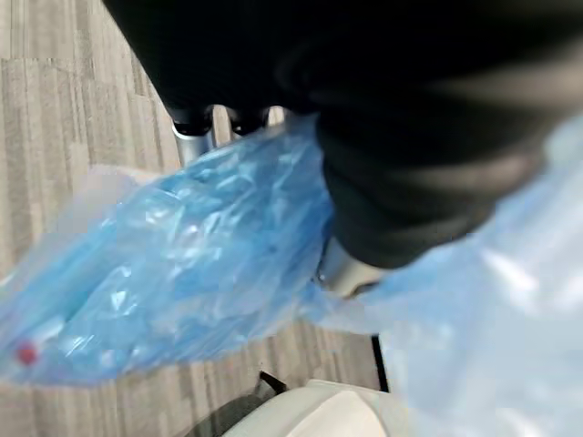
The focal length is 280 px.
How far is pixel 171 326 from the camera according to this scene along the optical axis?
0.11 meters

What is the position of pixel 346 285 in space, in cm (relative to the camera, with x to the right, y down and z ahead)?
(1.9, 1.9, 10.8)

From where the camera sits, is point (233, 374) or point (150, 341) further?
point (233, 374)

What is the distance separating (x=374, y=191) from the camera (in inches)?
2.48

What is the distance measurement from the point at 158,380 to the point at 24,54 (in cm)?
64.5

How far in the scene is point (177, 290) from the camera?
0.10 meters

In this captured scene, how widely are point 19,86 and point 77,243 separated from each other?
0.58m

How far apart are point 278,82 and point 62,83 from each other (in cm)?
66.5

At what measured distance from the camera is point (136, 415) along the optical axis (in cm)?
54.9

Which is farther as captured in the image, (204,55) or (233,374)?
(233,374)

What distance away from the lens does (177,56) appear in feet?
0.23

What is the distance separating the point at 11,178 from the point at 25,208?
0.05 m

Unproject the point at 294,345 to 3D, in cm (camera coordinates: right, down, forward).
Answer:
(-1.0, 34.7, 89.4)

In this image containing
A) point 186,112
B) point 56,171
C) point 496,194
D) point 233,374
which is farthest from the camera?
point 233,374

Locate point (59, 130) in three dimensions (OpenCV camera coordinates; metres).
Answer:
(-0.425, -0.186, 0.509)

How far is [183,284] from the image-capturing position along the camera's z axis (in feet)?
0.34

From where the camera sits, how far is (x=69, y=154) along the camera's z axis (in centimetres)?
51.7

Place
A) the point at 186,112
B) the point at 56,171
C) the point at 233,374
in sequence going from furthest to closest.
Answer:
the point at 233,374 → the point at 56,171 → the point at 186,112

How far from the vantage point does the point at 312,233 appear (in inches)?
4.19

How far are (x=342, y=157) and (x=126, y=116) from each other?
2.249ft

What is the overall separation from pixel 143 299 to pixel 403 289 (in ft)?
0.38

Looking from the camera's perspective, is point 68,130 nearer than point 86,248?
No

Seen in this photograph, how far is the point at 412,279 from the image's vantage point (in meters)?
0.14
